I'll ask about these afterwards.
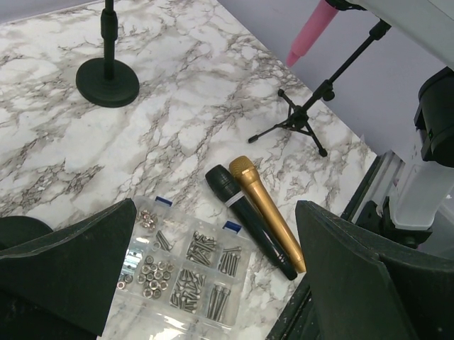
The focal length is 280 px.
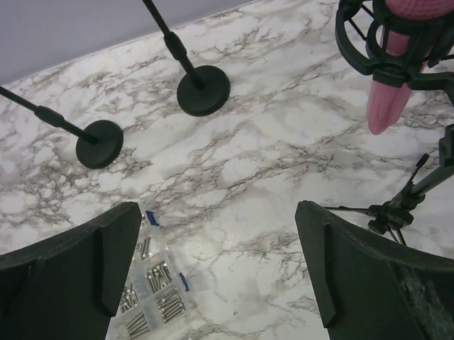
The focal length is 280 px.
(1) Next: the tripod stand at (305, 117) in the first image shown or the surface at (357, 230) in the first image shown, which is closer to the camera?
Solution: surface at (357, 230) in the first image shown
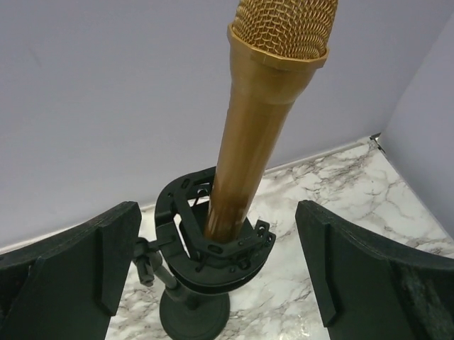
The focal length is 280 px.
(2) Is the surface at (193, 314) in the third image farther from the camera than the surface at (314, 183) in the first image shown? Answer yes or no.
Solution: No.
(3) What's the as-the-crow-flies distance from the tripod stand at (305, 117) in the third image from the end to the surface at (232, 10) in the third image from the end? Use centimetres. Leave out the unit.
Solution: 44.0
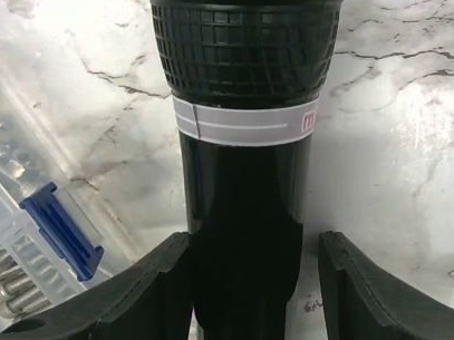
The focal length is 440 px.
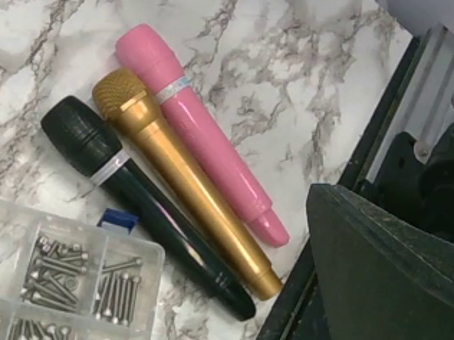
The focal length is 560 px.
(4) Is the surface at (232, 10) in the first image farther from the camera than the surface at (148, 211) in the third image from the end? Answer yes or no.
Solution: Yes.
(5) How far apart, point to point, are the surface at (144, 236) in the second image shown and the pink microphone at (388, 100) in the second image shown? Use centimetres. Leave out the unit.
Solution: 42.5
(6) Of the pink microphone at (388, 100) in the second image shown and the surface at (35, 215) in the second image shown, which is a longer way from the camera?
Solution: surface at (35, 215) in the second image shown
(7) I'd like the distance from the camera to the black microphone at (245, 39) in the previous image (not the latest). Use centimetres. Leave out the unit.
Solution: 8.7
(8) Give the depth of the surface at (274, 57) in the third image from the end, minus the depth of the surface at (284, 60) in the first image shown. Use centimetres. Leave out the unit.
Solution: -67.7
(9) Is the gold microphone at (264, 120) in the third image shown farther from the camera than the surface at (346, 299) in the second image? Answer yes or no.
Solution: Yes.
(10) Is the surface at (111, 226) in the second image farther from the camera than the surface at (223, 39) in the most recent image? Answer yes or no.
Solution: No.
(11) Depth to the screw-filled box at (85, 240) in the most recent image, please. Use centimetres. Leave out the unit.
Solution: 42.9
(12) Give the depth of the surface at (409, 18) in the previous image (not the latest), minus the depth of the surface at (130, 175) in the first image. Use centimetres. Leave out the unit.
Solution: -34.3
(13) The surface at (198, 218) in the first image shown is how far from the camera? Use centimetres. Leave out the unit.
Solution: 47.2
